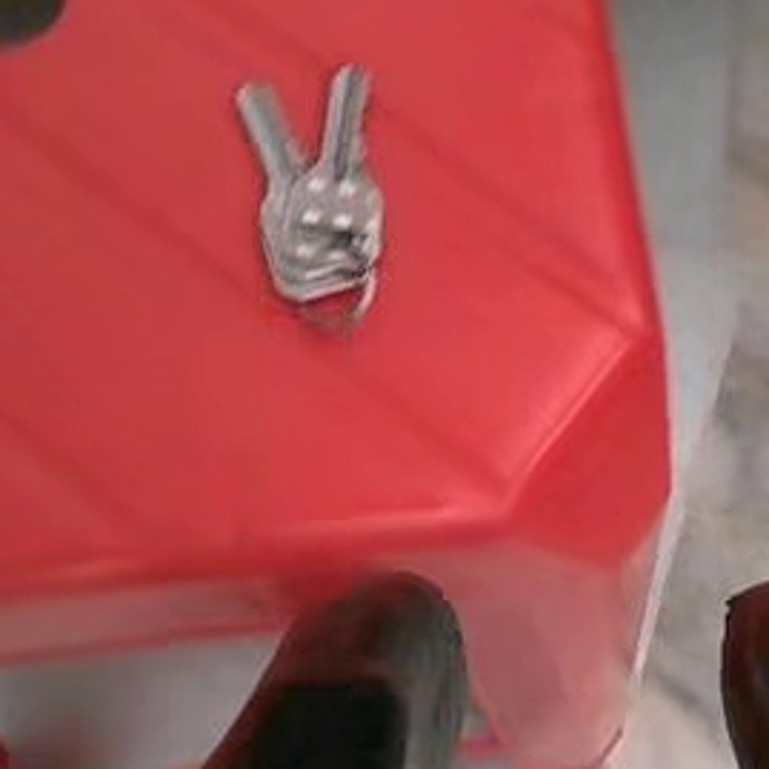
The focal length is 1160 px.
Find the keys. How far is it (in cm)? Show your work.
Location: (318, 192)
Opposite edges: (262, 210), (378, 189)
Apparent size = √((378 - 262)² + (210 - 189)²) = 118 px
Real size ≈ 2.4 cm
Depth = focal length · real size / apparent size = 1160 · 2.4 / 118 = 23.6 cm
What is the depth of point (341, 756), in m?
0.065
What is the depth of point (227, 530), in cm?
22.3
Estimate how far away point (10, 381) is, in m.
0.227
